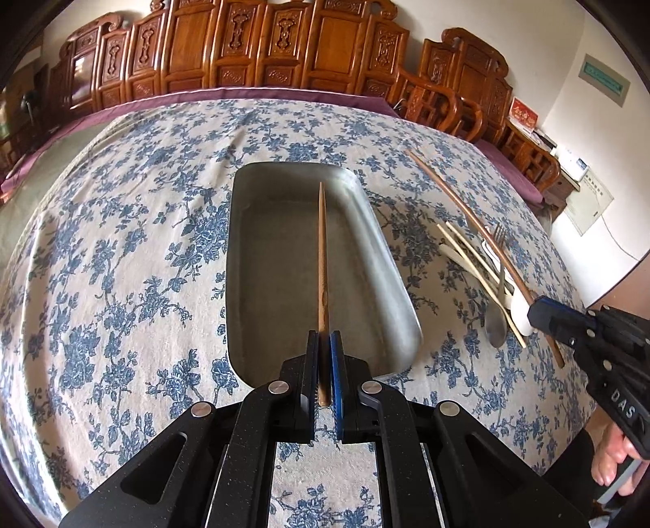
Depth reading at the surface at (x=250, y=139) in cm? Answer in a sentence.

The camera is 35.2 centimetres from the surface at (x=250, y=139).

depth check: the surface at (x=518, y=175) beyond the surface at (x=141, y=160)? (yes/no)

yes

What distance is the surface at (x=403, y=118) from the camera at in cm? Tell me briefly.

Around 90.8 centimetres.

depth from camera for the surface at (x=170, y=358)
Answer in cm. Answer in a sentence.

It's 15.9 centimetres away.

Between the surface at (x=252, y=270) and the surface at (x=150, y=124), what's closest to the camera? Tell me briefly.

Should be the surface at (x=252, y=270).

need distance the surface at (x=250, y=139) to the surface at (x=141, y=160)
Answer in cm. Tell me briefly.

~18.6 centimetres

